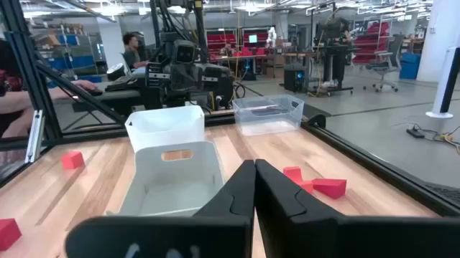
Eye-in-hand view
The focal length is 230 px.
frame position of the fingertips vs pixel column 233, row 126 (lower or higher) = Lower
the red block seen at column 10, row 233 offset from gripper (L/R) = Left by 31.9 centimeters
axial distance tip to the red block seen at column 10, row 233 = 15.3 centimeters
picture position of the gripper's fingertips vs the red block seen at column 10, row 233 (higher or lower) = Higher
